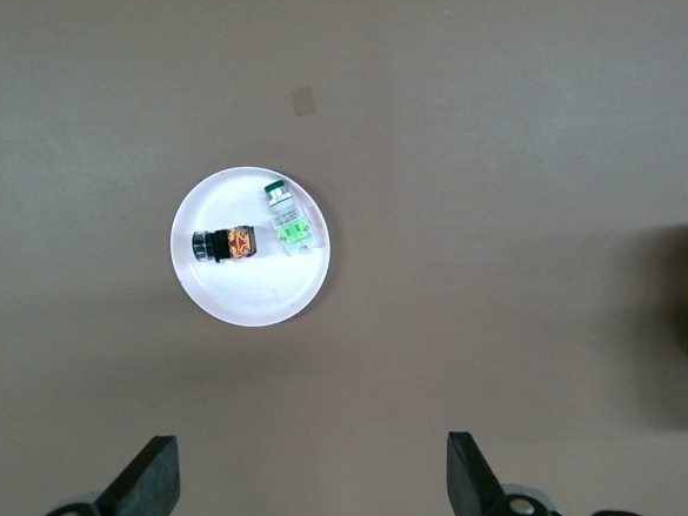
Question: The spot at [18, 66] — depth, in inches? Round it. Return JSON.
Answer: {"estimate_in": 21}

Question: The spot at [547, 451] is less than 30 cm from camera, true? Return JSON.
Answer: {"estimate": false}

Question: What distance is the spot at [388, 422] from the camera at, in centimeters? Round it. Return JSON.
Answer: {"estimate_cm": 56}

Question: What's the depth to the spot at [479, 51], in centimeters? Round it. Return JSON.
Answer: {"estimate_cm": 50}

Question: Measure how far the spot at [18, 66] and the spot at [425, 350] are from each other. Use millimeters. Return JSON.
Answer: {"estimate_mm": 577}

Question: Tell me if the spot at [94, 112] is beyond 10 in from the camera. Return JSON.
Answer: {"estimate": true}

